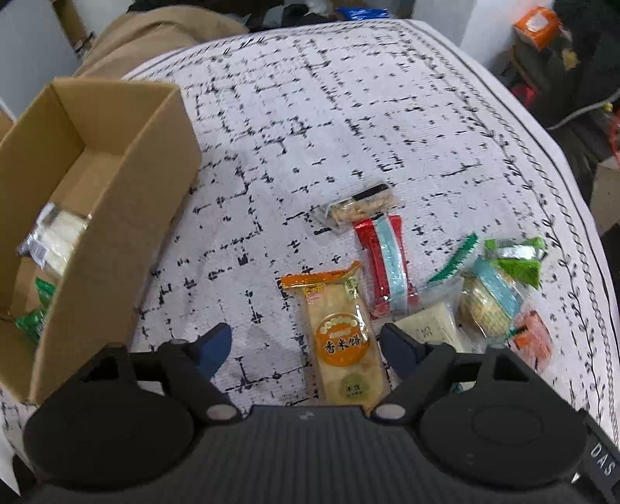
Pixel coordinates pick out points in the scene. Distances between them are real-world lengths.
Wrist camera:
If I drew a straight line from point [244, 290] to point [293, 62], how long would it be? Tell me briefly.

approx 0.257 metres

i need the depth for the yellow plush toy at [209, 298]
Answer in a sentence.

The camera can't see the yellow plush toy from here.

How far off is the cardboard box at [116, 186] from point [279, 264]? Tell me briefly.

About 0.117 metres.

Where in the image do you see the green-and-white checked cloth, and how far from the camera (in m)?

I can't see the green-and-white checked cloth here.

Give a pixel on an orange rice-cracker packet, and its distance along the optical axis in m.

[341, 341], 0.154 metres

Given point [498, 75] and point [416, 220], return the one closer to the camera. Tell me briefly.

Point [416, 220].

